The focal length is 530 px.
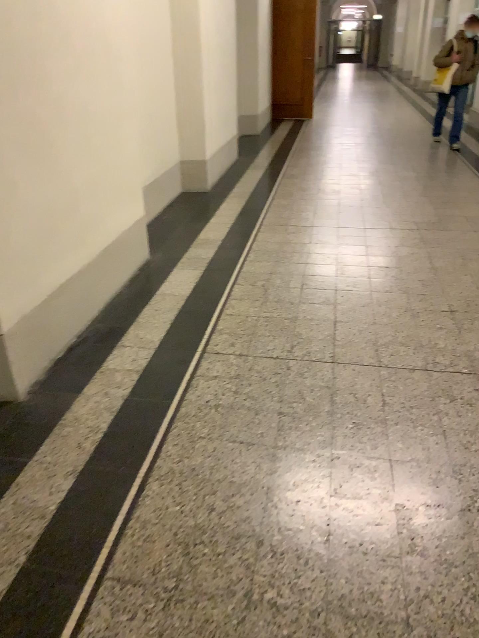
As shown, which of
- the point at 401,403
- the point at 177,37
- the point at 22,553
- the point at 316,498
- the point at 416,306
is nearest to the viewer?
the point at 22,553

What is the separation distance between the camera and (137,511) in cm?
166

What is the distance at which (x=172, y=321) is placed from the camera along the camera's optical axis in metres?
2.79

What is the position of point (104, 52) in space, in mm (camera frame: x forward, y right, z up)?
(2738, -691, 1343)

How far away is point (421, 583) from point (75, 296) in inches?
77.5

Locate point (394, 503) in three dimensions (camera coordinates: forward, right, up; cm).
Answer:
(167, 49, -61)

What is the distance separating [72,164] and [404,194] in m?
3.42

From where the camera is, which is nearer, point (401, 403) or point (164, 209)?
point (401, 403)

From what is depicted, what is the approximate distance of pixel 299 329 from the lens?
271 centimetres

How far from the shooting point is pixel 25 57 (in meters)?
2.05

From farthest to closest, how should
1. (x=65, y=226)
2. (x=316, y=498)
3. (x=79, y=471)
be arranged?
1. (x=65, y=226)
2. (x=79, y=471)
3. (x=316, y=498)

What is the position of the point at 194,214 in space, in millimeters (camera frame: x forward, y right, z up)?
(4609, -382, 851)

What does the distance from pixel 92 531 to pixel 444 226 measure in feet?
11.6

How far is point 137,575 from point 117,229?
2156 millimetres

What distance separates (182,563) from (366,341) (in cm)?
146

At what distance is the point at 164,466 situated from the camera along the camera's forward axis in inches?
72.6

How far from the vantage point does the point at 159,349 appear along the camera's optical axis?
2.55 metres

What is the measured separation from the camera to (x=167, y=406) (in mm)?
2148

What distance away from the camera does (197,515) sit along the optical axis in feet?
5.35

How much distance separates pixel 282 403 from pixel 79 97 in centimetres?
173

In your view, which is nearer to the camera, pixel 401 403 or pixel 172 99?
pixel 401 403

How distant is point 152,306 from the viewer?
9.67ft
